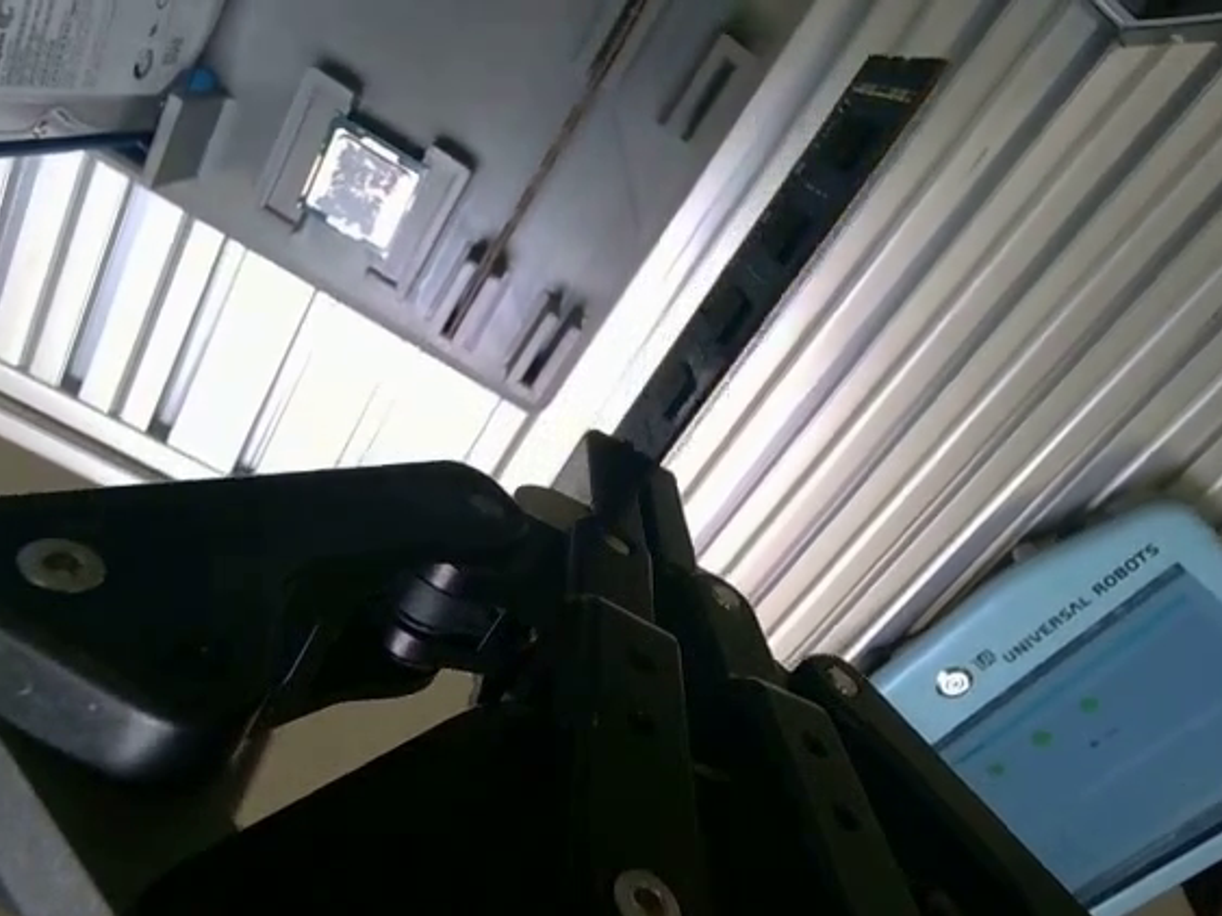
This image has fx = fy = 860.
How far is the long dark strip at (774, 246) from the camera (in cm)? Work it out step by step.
Actual size ≈ 7.5 cm
Edge pixels: (634, 442), (909, 59)
Apparent size = √((909 − 634)² + (442 − 59)²) = 472 px
Depth = focal length × actual size ÷ apparent size = 860 × 7.5 ÷ 472 = 13.7 cm
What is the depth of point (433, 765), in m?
0.078
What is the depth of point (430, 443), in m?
0.378
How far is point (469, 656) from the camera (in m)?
0.107
